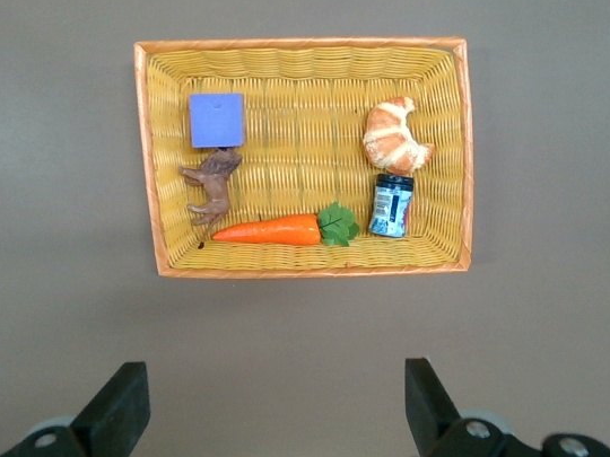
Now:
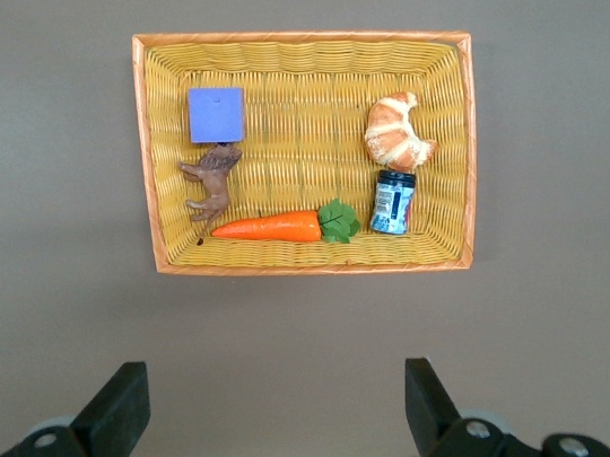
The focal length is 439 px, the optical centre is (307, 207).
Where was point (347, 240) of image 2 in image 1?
[346, 244]
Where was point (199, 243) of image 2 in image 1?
[200, 246]
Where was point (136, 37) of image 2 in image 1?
[138, 45]
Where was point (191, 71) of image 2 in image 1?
[192, 78]
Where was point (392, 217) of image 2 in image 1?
[391, 220]
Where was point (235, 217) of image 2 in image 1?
[236, 220]
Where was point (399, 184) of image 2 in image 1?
[397, 187]
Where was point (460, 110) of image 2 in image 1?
[457, 114]
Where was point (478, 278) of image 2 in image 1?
[476, 280]
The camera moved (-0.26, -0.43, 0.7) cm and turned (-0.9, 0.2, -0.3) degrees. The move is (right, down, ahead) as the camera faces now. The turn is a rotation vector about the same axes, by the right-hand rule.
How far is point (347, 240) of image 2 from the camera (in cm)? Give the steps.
In image 1: (346, 244)
Lens distortion: small
Corrected for the turn = (346, 244) rotated by (0.9, -0.2, 0.3) degrees = (344, 237)
Shift in x = 344 − 347 = -3 px, too small to triangulate
Estimated depth ≈ 56.8 cm
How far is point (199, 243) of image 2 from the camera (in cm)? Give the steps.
In image 1: (200, 246)
Lens distortion: small
Corrected for the turn = (200, 246) rotated by (0.9, -0.2, 0.3) degrees = (198, 239)
Shift in y = 239 − 243 = -4 px, too small to triangulate
Estimated depth ≈ 57.1 cm
